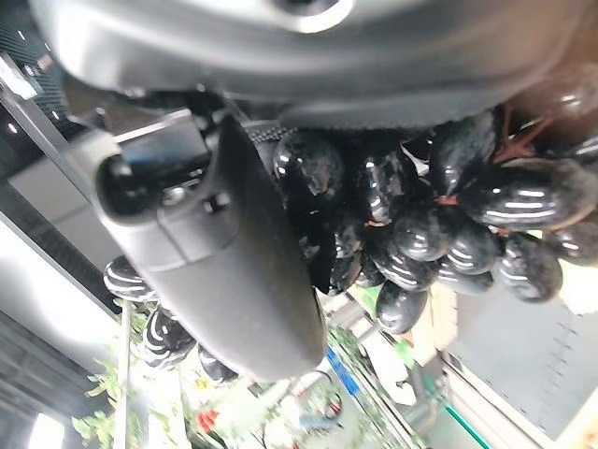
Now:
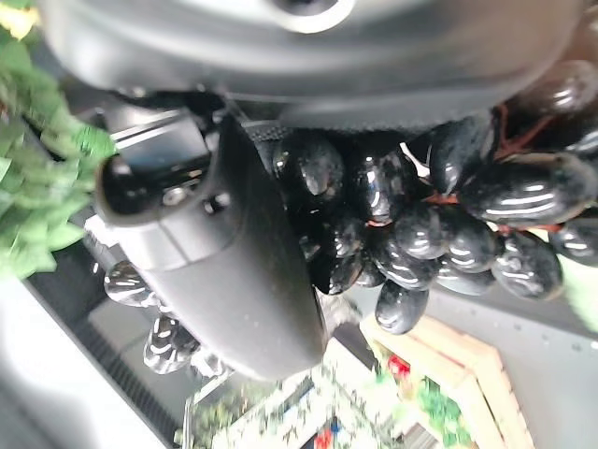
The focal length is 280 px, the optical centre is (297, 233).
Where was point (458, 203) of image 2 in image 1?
moved
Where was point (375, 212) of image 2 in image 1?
moved
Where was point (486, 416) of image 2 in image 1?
hidden
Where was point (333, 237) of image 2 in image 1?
moved
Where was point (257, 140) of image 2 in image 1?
moved
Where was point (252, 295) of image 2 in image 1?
moved
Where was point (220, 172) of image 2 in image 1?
on the gripper
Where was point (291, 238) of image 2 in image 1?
on the gripper
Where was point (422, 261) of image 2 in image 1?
on the gripper
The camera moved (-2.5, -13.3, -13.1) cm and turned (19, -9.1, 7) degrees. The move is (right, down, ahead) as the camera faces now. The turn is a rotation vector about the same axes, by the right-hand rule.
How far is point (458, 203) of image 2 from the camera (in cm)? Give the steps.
Match in image 1: it moved, so can't triangulate
Depth ≈ 9.0 cm
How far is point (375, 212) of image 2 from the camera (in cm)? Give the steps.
Match in image 1: it moved, so can't triangulate
Depth ≈ 9.2 cm
